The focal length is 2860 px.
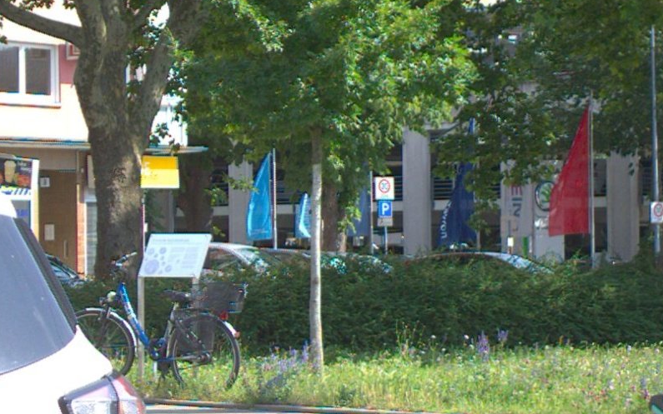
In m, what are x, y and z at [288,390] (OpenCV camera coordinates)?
(-0.35, 1.49, 23.29)

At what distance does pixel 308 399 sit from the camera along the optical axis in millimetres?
23141

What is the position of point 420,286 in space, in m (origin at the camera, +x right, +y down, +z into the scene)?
(1.17, 1.04, 37.65)

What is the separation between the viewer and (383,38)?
26.0 m

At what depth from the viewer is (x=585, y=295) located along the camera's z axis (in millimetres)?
37756

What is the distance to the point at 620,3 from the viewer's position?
4364 centimetres

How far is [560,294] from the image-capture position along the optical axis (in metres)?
37.8

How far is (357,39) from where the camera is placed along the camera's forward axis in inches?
989

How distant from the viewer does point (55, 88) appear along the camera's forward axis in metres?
60.9

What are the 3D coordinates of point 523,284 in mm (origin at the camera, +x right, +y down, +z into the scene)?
(2529, 1020, 37860)

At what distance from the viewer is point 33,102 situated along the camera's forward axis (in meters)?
60.1

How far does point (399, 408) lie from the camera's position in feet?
74.1
